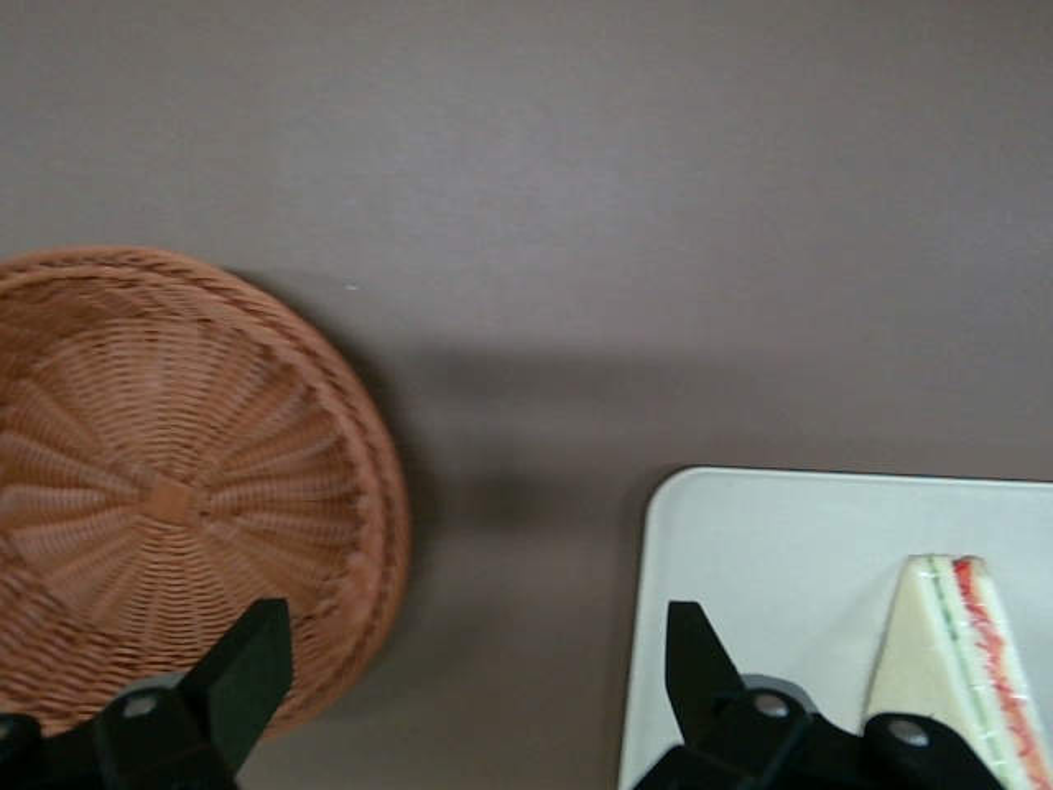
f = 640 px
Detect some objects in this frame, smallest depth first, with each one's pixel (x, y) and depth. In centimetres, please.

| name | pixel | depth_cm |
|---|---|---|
| brown wicker basket | [180, 450] | 37.5 |
| white tray | [795, 575] | 41.5 |

